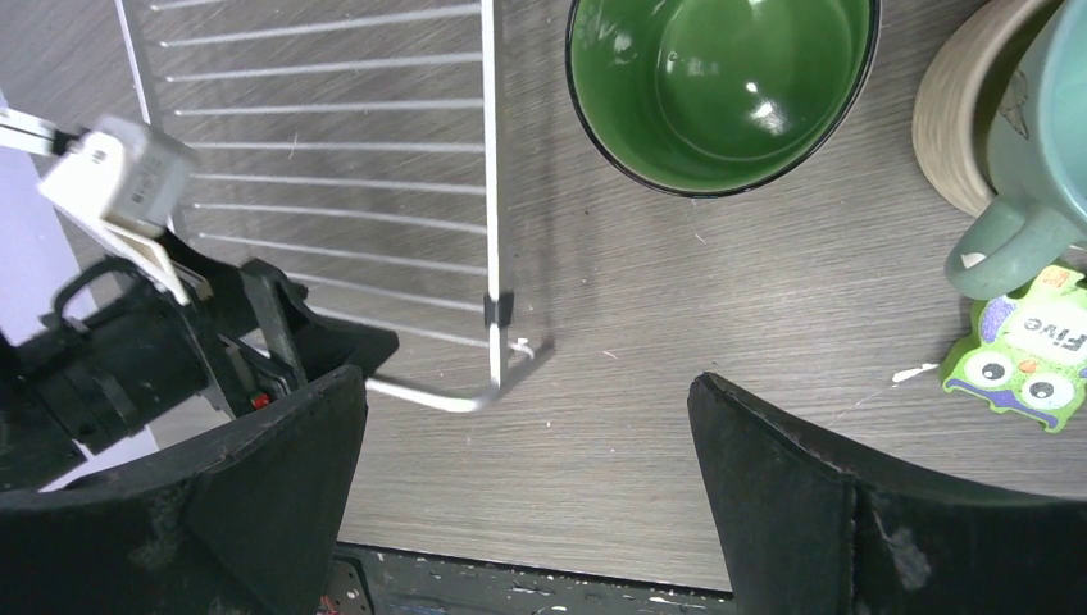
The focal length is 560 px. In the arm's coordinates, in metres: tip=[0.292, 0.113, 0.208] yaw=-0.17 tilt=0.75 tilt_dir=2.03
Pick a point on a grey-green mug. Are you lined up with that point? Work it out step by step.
Grey-green mug: pixel (1032, 224)
Spot straight below the gripper: (696, 259)
Offset right in the picture ≈ 0.114 m
Offset up in the picture ≈ 0.042 m
Picture right, in the arm's axes = (cos(yaw), sin(yaw)) = (cos(-0.17), sin(-0.17)) = (0.986, -0.169)
Picture up, in the arm's axes = (-sin(yaw), cos(yaw)) = (0.169, 0.986)
Move = offset right · picture right + offset up · picture up = 0.114 · (0.986, -0.169) + 0.042 · (0.169, 0.986) = (0.120, 0.022) m
New position = tip + move = (0.292, 0.113) + (0.120, 0.022) = (0.412, 0.135) m
Distance to move = √(0.120² + 0.022²) = 0.122 m
Lined up (within 0.02 m)? 0.122 ≥ 0.02, so no
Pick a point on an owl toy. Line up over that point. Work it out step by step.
Owl toy: pixel (1017, 364)
Spot straight below the gripper: (696, 259)
Offset right in the picture ≈ 0.148 m
Offset up in the picture ≈ -0.031 m
Picture right, in the arm's axes = (cos(yaw), sin(yaw)) = (cos(-0.17), sin(-0.17)) = (0.986, -0.169)
Picture up, in the arm's axes = (-sin(yaw), cos(yaw)) = (0.169, 0.986)
Move = offset right · picture right + offset up · picture up = 0.148 · (0.986, -0.169) + (-0.031) · (0.169, 0.986) = (0.141, -0.056) m
New position = tip + move = (0.292, 0.113) + (0.141, -0.056) = (0.433, 0.057) m
Distance to move = √(0.141² + (-0.056)²) = 0.152 m
Lined up before the move (within 0.02 m)? 0.152 ≥ 0.02, so no
